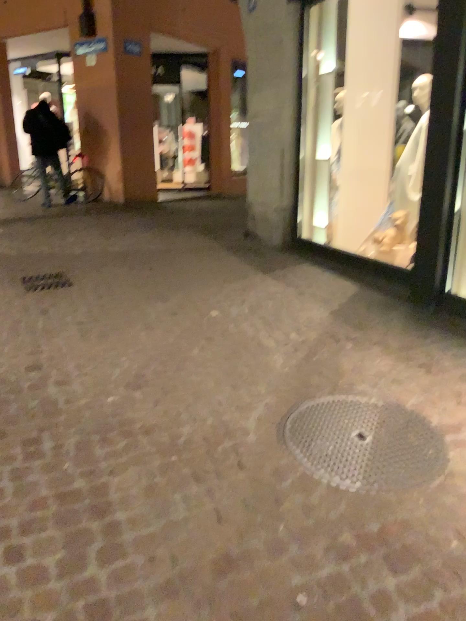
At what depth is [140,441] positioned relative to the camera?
2.30 metres

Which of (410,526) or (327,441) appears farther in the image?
(327,441)

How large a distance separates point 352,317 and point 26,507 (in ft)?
8.32

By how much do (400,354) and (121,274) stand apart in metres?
2.63

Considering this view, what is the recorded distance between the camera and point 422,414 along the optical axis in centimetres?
253

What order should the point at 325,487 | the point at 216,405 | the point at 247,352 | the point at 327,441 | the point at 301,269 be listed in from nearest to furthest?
the point at 325,487, the point at 327,441, the point at 216,405, the point at 247,352, the point at 301,269

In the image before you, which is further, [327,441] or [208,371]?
[208,371]

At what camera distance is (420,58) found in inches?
134

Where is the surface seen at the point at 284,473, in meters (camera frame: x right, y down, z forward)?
(0.21, 0.69, 2.11)

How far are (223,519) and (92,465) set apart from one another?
62 centimetres

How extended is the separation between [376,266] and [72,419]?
9.08 ft

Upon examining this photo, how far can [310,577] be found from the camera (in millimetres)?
1630

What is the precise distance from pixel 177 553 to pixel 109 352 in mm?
1646

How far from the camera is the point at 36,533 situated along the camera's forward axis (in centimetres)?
177

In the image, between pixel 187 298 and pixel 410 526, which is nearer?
pixel 410 526

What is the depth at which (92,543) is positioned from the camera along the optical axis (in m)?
1.74

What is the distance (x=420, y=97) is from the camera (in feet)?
11.3

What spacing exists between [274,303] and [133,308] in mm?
1080

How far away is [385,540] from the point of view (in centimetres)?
177

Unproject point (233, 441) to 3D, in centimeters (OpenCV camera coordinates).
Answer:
(0, 62, 231)

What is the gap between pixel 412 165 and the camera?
3576 millimetres

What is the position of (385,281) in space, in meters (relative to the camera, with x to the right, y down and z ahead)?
(1.23, -0.18, 4.14)

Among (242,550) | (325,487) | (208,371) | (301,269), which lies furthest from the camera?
(301,269)
